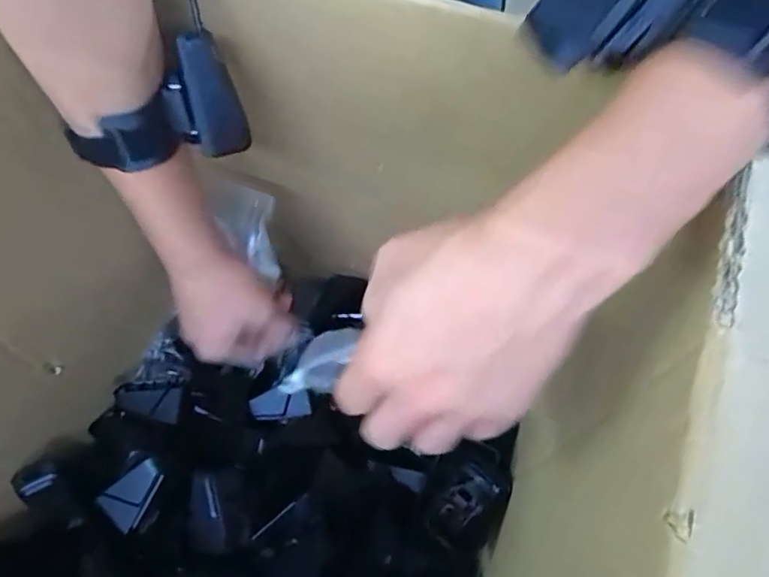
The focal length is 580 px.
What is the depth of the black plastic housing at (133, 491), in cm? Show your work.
Edge pixels: (108, 518), (162, 474)
Actual size ≈ 5.5 cm
Size in the image = √((162 - 108)² + (518 - 474)²) = 70 px
Depth = focal length × actual size / size in the image = 580 × 5.5 / 70 = 45.6 cm
